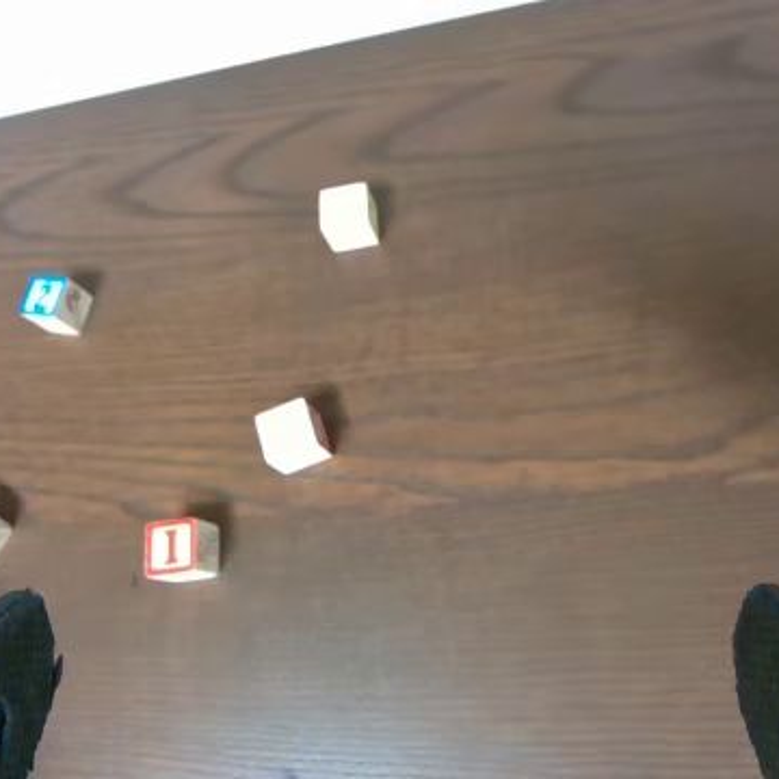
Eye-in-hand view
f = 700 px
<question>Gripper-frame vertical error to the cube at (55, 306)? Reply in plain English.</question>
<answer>In the gripper's own frame, the vertical correction needed to align with the cube at (55, 306) is 7.3 cm down.</answer>
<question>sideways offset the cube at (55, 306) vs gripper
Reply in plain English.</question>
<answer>The TCP must translate sideways to align with the cube at (55, 306), by 22.0 cm to the left.</answer>
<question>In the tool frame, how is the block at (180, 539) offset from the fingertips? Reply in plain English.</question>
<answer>Using the gripper's own axes, the move from the fingertips to the block at (180, 539) is 11.2 cm to the left, 16.4 cm down and 24.1 cm forward.</answer>
